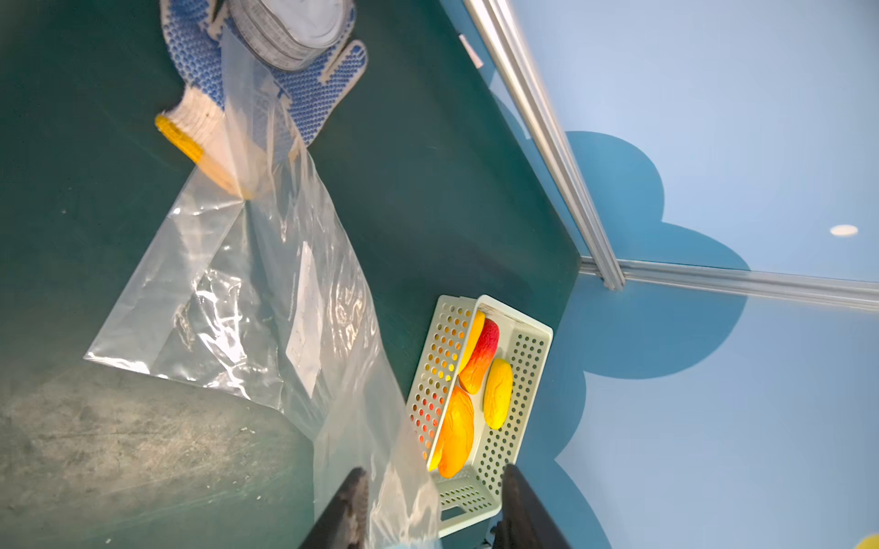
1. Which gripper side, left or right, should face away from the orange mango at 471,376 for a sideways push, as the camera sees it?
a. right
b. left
b
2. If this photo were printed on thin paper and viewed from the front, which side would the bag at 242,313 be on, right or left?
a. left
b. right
a
